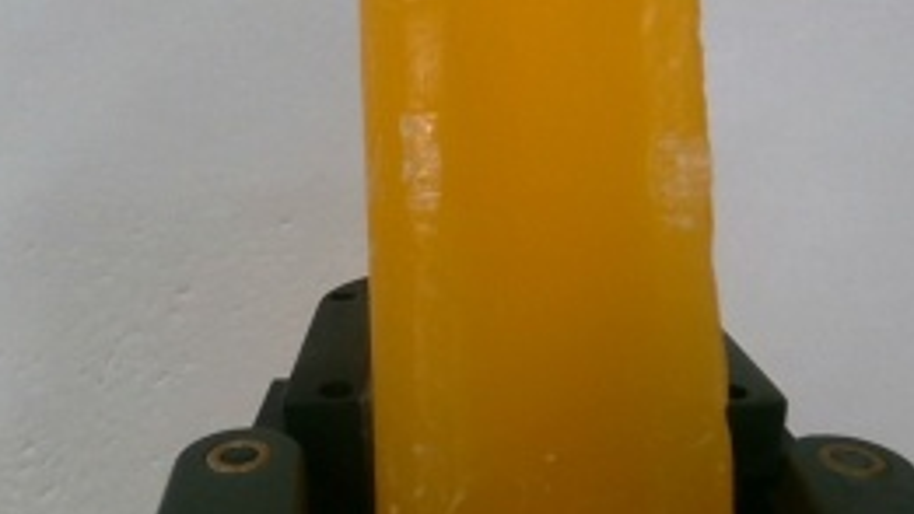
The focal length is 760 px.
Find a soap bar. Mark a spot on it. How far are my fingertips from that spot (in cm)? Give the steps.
Where the fingertips would meet: at (485, 327), depth: about 10.8 cm
Soap bar: at (551, 442), depth: about 7.3 cm
Forward = object depth - fingertip depth = 7.3 - 10.8 = -3.5 cm
Right of the fingertips: about 0.5 cm
Down from the fingertips: about 1.2 cm
Straight-line distance = sqrt(forward^2 + right^2 + down^2) = sqrt((-3.5)^2 + 0.5^2 + 1.2^2) = 3.7 cm
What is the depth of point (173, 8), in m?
0.158
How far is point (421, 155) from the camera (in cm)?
7.5
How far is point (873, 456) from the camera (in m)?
0.077
